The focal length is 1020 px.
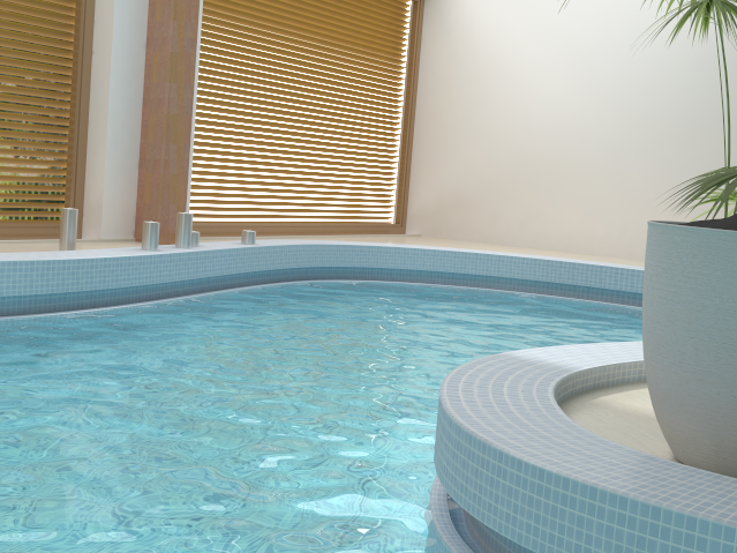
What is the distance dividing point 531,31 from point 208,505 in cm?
994

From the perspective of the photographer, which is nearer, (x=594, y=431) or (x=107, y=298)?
(x=594, y=431)

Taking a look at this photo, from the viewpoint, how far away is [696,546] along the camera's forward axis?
2110 millimetres

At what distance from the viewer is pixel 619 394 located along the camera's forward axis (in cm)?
371

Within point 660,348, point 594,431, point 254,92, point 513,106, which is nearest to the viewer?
point 660,348

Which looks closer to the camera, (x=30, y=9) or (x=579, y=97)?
(x=30, y=9)

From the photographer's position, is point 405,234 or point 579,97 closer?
point 579,97

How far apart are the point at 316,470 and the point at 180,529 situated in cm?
72

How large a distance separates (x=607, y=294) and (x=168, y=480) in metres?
6.71

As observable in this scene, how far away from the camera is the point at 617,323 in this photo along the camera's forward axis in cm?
777

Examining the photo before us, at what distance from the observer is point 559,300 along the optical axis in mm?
9054

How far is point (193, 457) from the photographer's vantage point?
11.0ft

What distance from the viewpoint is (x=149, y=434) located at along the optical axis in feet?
11.8

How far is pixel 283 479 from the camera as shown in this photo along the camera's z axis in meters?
3.21

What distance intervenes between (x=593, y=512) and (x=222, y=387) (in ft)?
8.09

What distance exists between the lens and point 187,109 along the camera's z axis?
8.52 m

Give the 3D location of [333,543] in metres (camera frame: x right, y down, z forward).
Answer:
(-0.09, 0.70, 2.71)

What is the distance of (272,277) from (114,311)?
239cm

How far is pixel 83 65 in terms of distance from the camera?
8183mm

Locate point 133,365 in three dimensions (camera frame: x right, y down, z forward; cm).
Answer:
(-110, 42, 476)

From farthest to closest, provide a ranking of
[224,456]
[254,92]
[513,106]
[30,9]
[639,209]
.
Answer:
[513,106], [639,209], [254,92], [30,9], [224,456]

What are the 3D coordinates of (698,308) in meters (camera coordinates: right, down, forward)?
(0.82, 0.08, 2.58)

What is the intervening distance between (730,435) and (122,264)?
463 cm
